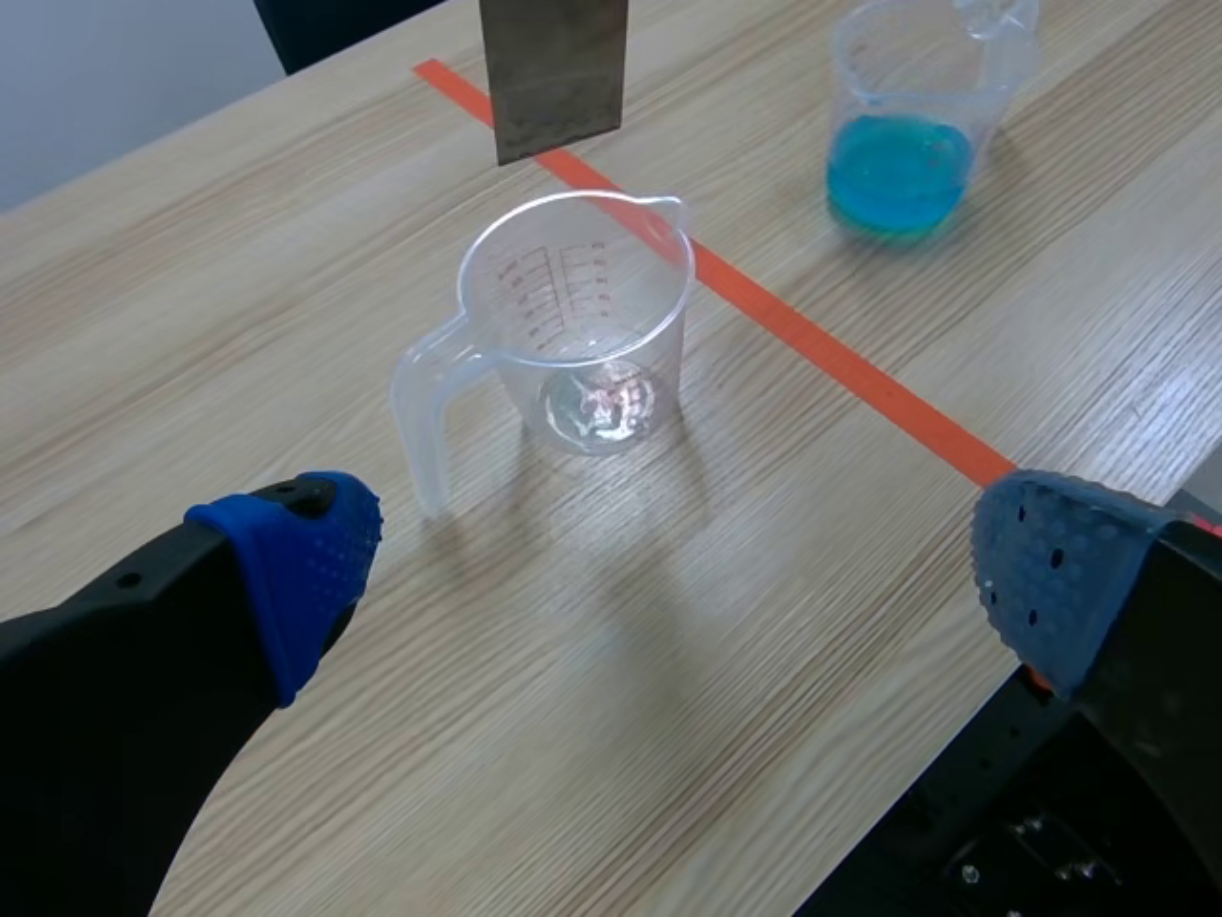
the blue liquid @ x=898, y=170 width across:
71 mm
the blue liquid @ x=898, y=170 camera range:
374 mm
